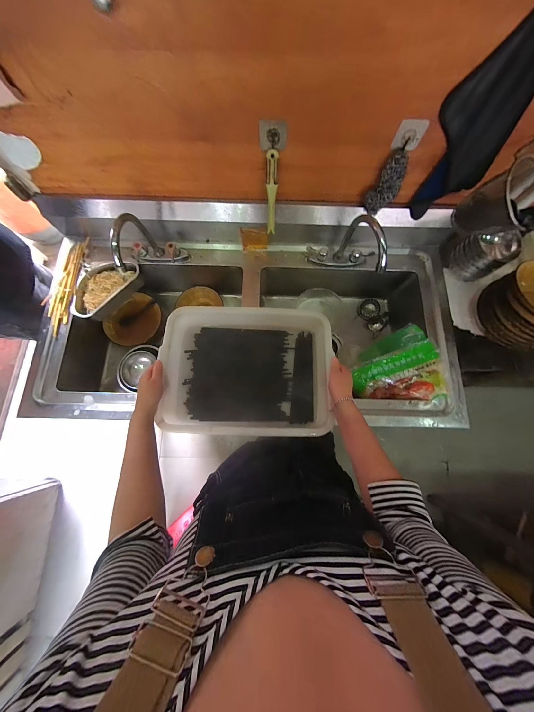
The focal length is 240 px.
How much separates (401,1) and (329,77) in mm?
116

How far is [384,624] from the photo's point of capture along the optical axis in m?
0.170

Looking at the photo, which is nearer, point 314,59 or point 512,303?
point 314,59

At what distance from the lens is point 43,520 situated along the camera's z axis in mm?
1000

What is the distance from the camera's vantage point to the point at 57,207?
68.5 centimetres

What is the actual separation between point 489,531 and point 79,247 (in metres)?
1.881

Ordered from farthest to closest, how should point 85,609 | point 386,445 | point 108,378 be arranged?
point 386,445 > point 108,378 > point 85,609

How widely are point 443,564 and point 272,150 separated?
735mm

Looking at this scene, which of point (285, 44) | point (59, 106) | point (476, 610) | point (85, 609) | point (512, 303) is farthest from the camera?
point (512, 303)

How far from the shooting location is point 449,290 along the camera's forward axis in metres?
0.732

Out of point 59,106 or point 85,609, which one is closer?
point 85,609

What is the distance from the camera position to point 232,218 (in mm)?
682

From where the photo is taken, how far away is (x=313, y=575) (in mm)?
202

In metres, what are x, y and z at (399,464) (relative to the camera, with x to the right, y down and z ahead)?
(0.722, 0.592, 1.326)

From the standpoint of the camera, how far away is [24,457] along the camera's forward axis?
1343mm

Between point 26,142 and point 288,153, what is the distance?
0.575 metres

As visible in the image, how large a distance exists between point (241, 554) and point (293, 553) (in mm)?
49

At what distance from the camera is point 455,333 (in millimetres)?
705

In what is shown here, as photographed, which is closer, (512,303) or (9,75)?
(9,75)

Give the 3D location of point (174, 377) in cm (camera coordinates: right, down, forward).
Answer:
(-23.6, 5.4, 62.2)

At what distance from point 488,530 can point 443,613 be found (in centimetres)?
131.9

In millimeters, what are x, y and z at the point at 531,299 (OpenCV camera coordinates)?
(669, -142, 616)

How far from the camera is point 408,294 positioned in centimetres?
78.4
